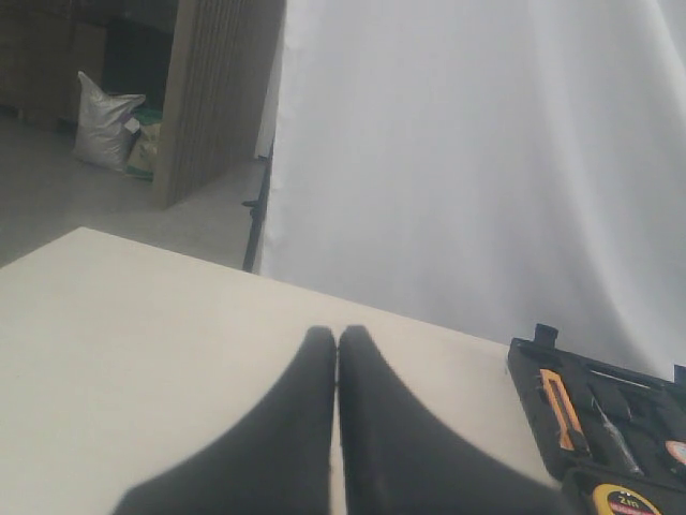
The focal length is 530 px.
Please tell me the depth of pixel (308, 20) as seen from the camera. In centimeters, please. 78.4 cm
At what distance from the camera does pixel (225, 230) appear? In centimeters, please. 233.3 cm
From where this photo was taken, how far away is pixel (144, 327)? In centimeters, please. 51.7 cm
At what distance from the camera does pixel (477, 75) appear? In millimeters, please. 787 mm
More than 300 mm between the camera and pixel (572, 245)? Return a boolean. true
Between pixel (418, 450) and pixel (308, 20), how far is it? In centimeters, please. 79.6 cm
